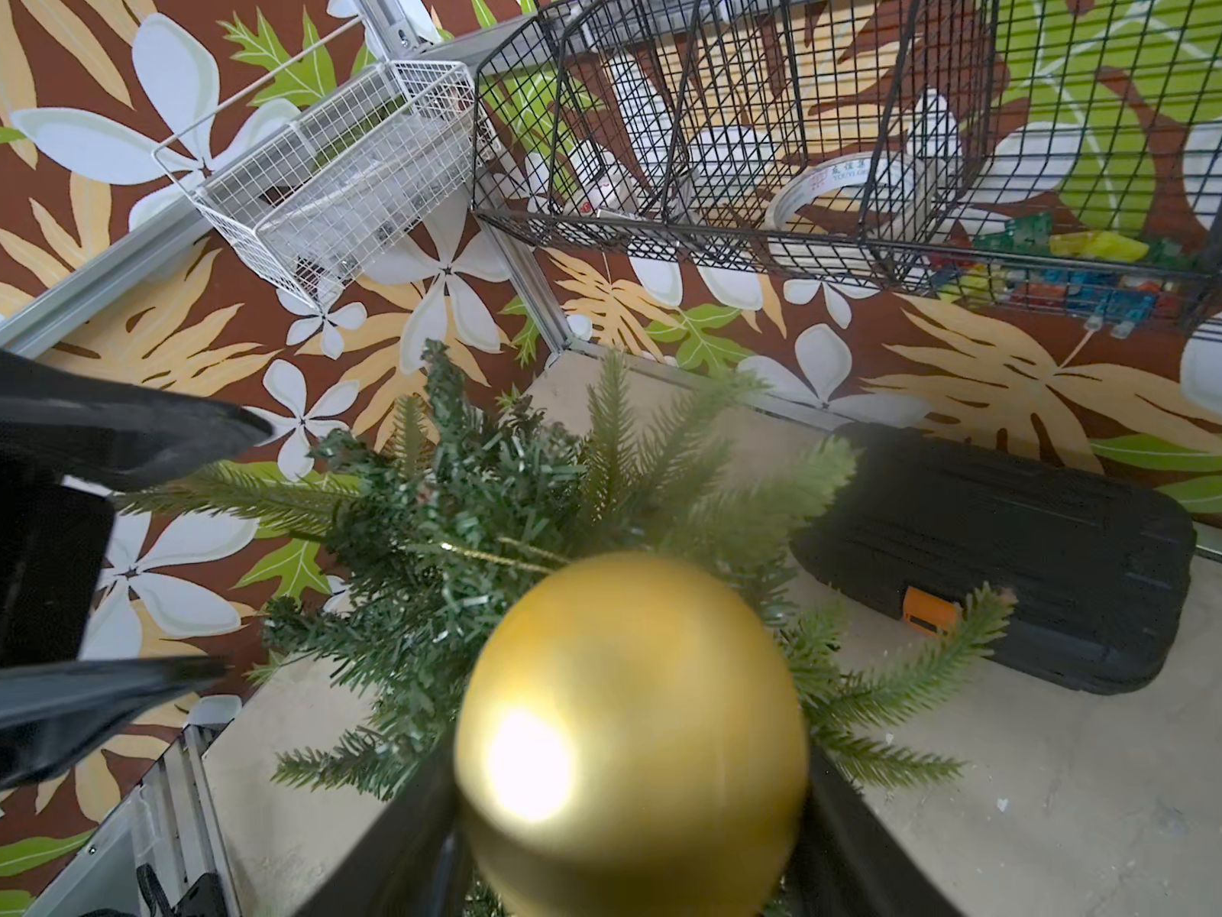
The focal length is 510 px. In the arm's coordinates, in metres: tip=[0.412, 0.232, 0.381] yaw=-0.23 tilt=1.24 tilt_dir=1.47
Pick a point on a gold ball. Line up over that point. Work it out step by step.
Gold ball: pixel (632, 731)
Where the gripper would land: (626, 750)
Offset right in the image ~ 0.012 m
Offset up in the image ~ -0.007 m, after correcting for the viewing angle (in raw pixels, the point is above the landing spot)
Image right, in the arm's axes = (cos(yaw), sin(yaw)) = (cos(-0.23), sin(-0.23)) = (0.974, -0.228)
Image up, in the arm's axes = (-sin(yaw), cos(yaw)) = (0.228, 0.974)
Move = offset right * image right + offset up * image up = 0.012 * (0.974, -0.228) + (-0.007) * (0.228, 0.974) = (0.010, -0.010) m
Goal = tip + move = (0.412, 0.232) + (0.010, -0.010) = (0.422, 0.222) m
Distance to move = sqrt(0.010**2 + (-0.010)**2) = 0.014 m
Lined up already (within 0.02 m)? 0.014 < 0.02, so yes
